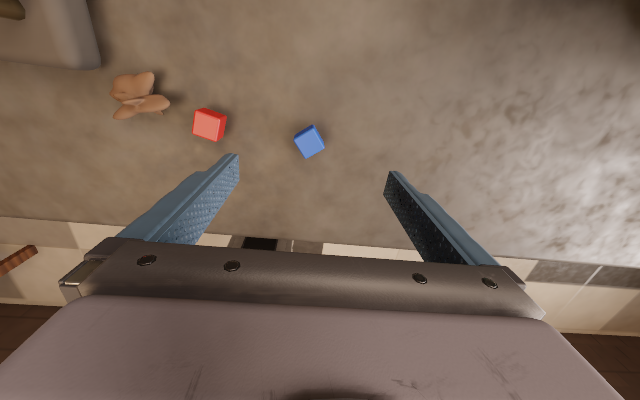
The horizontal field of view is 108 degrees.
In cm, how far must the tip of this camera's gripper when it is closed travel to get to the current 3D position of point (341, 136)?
16.3

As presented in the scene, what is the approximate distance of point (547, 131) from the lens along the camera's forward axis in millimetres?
356

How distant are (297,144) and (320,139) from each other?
0.106ft

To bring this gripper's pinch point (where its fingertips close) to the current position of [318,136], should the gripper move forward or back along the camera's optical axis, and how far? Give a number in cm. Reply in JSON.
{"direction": "forward", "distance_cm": 11.3}

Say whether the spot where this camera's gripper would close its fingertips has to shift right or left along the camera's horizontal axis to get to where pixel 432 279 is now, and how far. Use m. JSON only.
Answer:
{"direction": "right", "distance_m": 0.041}

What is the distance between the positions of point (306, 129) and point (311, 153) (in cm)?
3.3

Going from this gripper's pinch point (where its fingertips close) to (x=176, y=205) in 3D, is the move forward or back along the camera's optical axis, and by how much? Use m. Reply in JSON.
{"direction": "back", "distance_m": 0.093}

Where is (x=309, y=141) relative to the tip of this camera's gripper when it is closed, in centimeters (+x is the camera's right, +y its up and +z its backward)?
(-0.9, 5.8, -11.4)

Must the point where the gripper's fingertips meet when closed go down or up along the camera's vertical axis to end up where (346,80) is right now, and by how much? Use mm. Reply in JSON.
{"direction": "up", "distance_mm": 138}

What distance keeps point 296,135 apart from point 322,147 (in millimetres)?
40

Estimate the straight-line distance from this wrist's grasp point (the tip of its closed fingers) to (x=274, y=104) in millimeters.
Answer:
172

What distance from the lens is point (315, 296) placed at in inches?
2.53

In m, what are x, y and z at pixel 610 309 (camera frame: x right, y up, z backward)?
(2.359, -0.889, -1.917)

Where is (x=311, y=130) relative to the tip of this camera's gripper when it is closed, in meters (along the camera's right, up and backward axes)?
(-0.006, 0.071, -0.107)

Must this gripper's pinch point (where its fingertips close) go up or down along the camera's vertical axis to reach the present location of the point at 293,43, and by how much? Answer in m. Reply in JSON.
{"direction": "up", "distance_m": 0.173}

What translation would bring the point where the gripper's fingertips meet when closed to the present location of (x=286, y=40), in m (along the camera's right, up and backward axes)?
(-0.037, 0.176, -0.085)

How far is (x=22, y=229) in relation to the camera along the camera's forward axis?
1383 millimetres

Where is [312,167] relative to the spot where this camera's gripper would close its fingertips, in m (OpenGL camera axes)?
(-0.007, 0.029, -0.163)

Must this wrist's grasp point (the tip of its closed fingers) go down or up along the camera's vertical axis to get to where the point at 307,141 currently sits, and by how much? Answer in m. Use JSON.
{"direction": "up", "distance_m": 0.058}

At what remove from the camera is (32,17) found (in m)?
0.234
